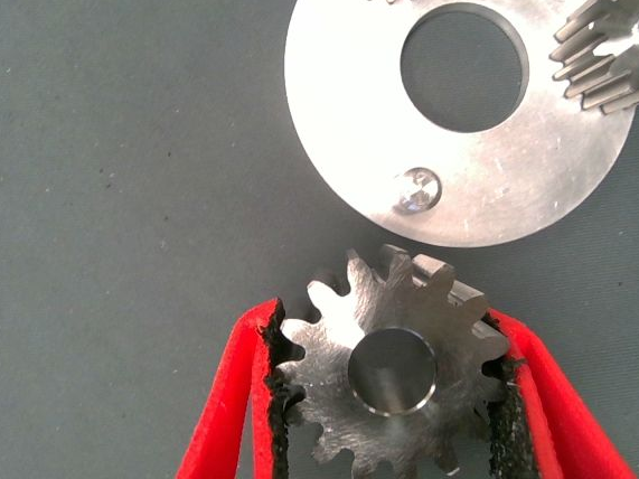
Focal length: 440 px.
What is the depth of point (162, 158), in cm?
16.5
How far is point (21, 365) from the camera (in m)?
0.162
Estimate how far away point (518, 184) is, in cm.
16.5
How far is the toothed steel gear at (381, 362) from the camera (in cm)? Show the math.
True span ≈ 3.5 cm
Opposite edges: (284, 362), (484, 362)
Span in pixels = 484 - 284 = 200 px
Distance from the camera = focal length * true span / span in pixels = 440 * 3.5 / 200 = 7.7 cm
